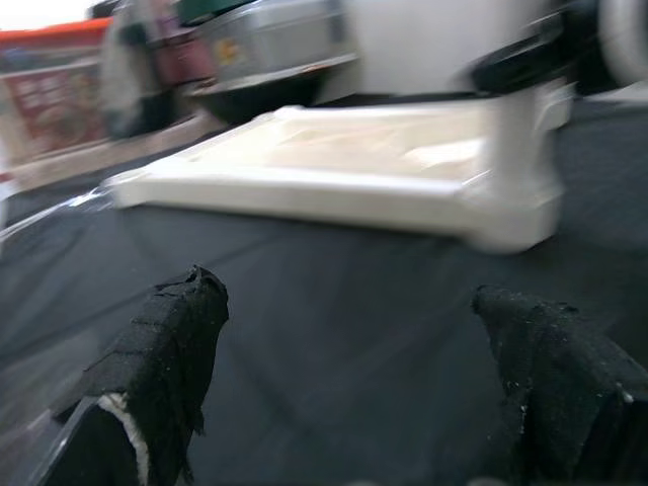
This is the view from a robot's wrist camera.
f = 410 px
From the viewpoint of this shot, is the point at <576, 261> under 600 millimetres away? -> Yes
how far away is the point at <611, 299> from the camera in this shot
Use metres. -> 0.230 metres
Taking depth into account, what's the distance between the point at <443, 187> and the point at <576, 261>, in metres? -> 0.103 metres
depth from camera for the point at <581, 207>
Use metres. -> 0.329 metres
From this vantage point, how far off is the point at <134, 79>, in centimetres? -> 102.5 centimetres
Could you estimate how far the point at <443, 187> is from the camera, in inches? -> 12.5 inches
